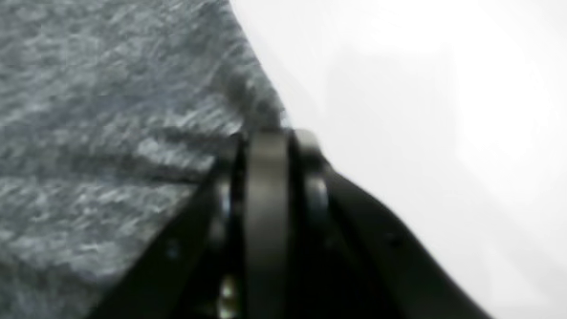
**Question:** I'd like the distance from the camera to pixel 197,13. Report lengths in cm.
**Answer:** 14.4 cm

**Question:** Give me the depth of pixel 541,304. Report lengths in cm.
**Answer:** 14.0 cm

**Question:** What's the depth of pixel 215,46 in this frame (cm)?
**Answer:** 14.1 cm

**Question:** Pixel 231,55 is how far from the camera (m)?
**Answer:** 0.141 m

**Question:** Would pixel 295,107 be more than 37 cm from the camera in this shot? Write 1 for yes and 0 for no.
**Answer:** 0

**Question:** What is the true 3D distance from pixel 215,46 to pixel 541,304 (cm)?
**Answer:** 11.2 cm

